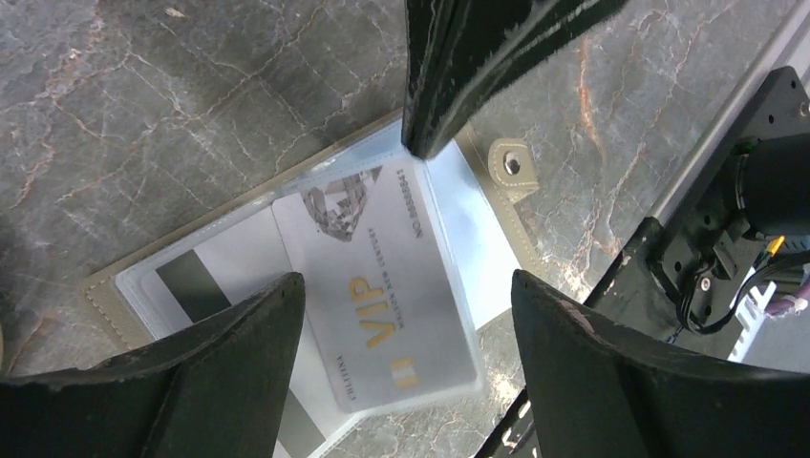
The card holder seen at (x=497, y=243) — how far ahead of the fingertips along the approach axis, in centimeters? Round it. Answer in JSON. -> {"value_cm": 4}
gripper to the dark-striped card seen at (x=191, y=279): go left or go right? Answer in JSON. -> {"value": "left"}
Find the left/right offset of the pale grey-white VIP card seen at (x=377, y=277) relative to the tips of the gripper. In centimeters, please. Round it. Answer in JSON. Count left as positive. -> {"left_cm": 1}
Compute the distance along the gripper's forward axis from the finger tips to the black base rail seen at (x=726, y=239). In centimeters, please. Round it. Answer in JSON. -> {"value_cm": 8}
